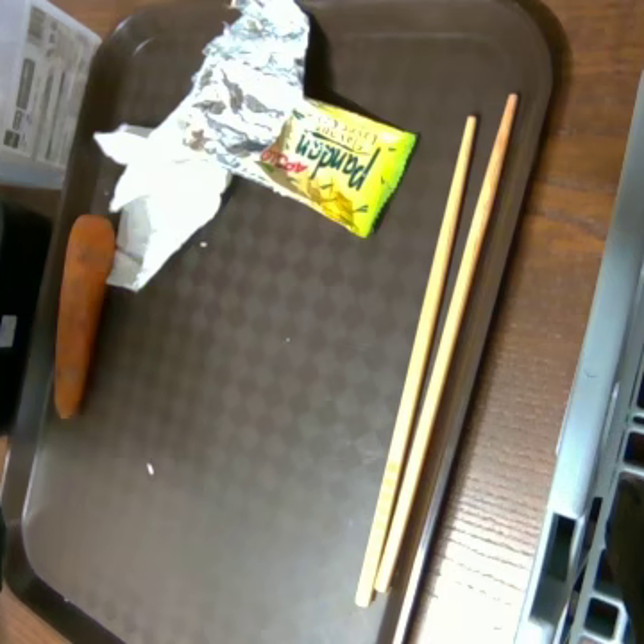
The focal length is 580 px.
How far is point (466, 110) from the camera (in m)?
0.277
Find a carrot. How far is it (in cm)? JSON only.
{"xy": [90, 253], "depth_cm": 36.7}
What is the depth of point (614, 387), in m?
0.158
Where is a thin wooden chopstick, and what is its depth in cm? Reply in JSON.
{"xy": [487, 197], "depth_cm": 26.4}
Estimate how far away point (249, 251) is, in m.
0.333
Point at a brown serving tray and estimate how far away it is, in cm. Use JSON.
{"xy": [188, 498], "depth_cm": 34.2}
